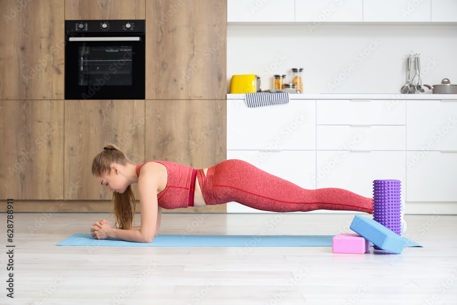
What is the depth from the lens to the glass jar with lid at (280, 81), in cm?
390.2
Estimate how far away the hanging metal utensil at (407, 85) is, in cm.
392.6
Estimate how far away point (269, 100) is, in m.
3.406
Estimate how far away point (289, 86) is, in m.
3.787
